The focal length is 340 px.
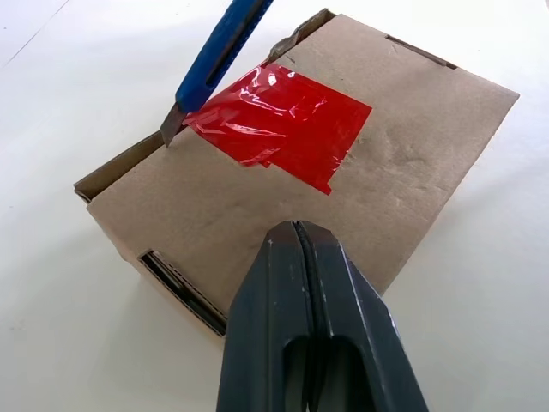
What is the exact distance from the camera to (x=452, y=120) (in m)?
0.135

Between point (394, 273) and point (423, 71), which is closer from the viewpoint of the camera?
point (394, 273)

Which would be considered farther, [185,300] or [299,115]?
[299,115]

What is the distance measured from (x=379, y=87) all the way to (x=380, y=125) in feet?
0.073

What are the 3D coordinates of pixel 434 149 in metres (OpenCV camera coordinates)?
(0.060, -0.021, 0.127)

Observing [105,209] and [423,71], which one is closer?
[105,209]

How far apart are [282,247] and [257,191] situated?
0.144 ft

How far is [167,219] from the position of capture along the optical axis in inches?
4.20

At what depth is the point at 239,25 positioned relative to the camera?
0.108m

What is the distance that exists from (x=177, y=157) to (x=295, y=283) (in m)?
0.075

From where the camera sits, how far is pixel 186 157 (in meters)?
0.120

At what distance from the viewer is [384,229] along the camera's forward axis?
0.108m

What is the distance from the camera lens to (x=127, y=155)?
12.3 centimetres

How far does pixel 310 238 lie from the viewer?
0.076 m

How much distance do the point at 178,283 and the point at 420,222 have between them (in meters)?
0.078

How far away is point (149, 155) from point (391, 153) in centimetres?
8.8

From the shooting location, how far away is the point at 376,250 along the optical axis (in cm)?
10.4

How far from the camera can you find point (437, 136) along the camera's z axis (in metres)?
0.131

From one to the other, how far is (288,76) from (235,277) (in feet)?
0.303

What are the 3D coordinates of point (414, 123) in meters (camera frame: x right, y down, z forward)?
(0.056, -0.033, 0.134)

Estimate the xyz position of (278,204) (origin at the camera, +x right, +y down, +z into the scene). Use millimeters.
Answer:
(1, -1, 112)
